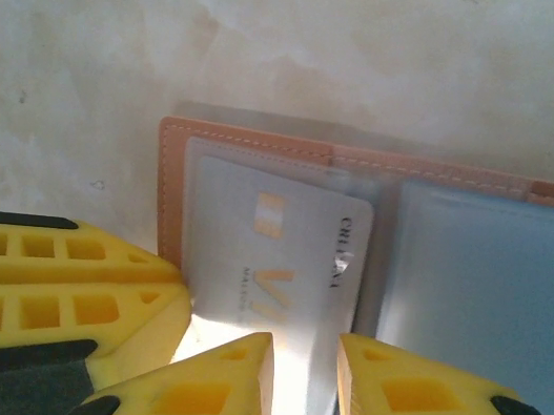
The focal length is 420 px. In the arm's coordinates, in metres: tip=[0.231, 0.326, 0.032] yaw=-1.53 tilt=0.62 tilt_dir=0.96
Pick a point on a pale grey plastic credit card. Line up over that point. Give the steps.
Pale grey plastic credit card: pixel (284, 245)
Going straight down, the gripper lands at: (328, 335)
Gap right in the picture ~ -0.012 m
Gap up in the picture ~ 0.023 m
Picture right, in the arm's axes = (cos(yaw), sin(yaw)) = (cos(-1.53), sin(-1.53)) = (0.041, -0.999)
Picture up, in the arm's axes = (-sin(yaw), cos(yaw)) = (0.999, 0.041)
Move = gap right * picture right + gap up * picture up = -0.012 * (0.041, -0.999) + 0.023 * (0.999, 0.041) = (0.022, 0.013) m
Target = tip + move = (0.231, 0.326) + (0.022, 0.013) = (0.253, 0.339) m
Length of the move = sqrt(0.022**2 + 0.013**2) = 0.026 m
Lined up already (within 0.02 m)? 0.026 >= 0.02, so no
